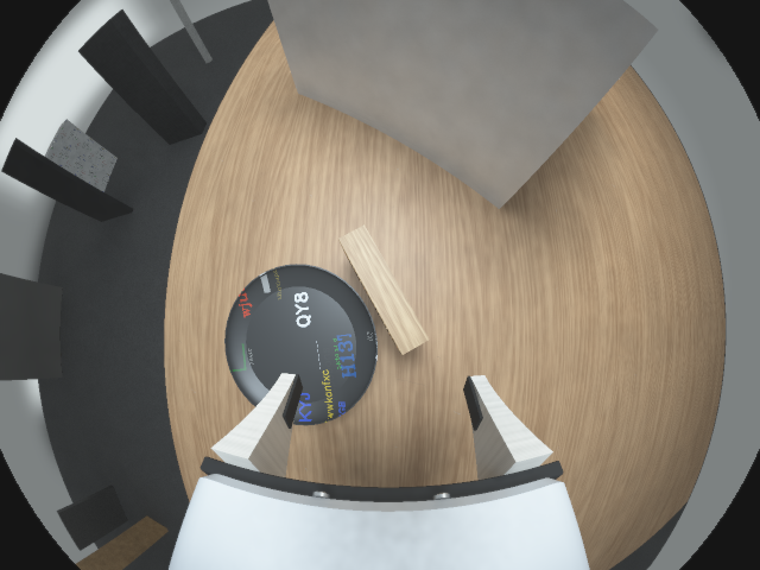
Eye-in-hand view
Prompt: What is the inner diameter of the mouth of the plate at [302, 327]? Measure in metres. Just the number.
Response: 0.143

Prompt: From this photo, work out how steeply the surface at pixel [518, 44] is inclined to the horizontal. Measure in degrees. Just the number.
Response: 90

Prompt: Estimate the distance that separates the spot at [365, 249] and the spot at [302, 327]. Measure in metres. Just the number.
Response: 0.096

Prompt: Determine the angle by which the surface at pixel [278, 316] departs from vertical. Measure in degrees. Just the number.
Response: 90

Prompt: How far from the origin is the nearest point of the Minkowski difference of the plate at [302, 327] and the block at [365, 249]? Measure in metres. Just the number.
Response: 0.005

